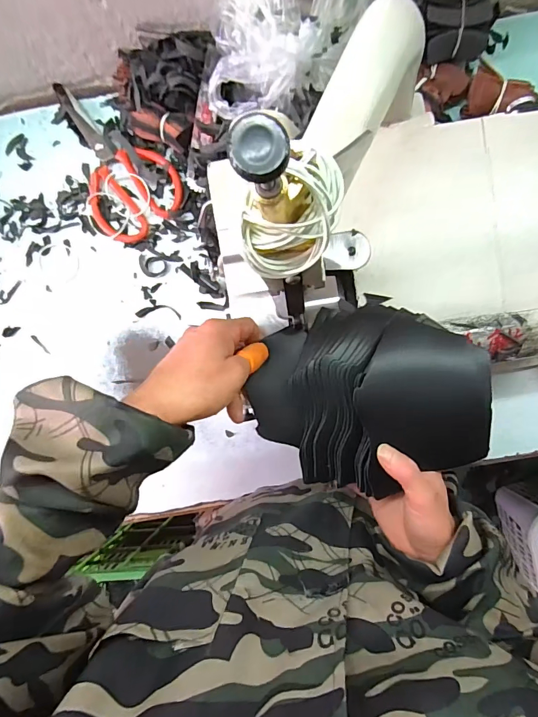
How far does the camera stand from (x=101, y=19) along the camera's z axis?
0.489 metres

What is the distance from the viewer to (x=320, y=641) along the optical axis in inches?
8.21

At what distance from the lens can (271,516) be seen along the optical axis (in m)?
0.345

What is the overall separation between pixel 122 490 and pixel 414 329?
0.832ft

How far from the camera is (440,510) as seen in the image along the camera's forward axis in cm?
30.1

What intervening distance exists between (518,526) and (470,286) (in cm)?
98.0

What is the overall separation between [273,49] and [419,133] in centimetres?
16.0

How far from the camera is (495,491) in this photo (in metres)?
1.154

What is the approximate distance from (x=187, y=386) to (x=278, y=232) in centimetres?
13.4

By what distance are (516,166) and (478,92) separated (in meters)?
0.166

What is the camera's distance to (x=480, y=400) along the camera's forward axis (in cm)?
30.8

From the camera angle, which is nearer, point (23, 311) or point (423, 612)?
point (423, 612)

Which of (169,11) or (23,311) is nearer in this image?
(169,11)

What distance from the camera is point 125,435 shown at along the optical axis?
10.41 inches

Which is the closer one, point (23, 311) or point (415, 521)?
point (415, 521)

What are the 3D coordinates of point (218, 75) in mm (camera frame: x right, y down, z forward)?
(-41, -260, 426)

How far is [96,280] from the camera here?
569 mm

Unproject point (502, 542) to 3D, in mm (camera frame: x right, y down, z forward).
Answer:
(204, 162, 302)

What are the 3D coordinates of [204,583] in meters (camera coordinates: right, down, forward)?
(-0.045, 0.167, 0.281)

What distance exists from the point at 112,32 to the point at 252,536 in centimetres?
54.3

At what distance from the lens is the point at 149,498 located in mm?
539

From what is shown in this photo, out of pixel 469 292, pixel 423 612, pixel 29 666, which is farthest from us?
pixel 469 292

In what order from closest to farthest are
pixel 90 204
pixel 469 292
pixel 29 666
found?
pixel 29 666 → pixel 469 292 → pixel 90 204
